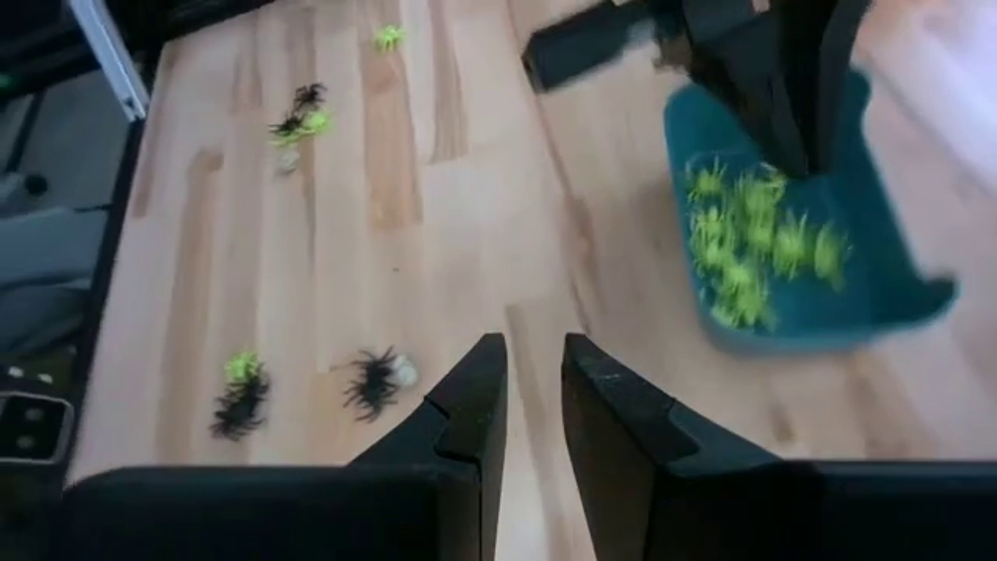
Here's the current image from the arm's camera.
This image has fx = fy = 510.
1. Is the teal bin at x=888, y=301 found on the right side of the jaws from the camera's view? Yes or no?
Yes
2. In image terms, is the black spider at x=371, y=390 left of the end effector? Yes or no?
Yes
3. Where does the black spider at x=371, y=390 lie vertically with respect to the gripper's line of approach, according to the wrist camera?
Down: 11.9 cm
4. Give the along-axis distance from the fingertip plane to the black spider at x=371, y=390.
~17.1 cm
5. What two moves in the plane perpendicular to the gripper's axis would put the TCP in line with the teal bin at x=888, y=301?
Right: 17.9 cm and down: 4.1 cm
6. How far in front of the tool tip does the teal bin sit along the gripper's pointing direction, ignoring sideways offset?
~12.7 cm
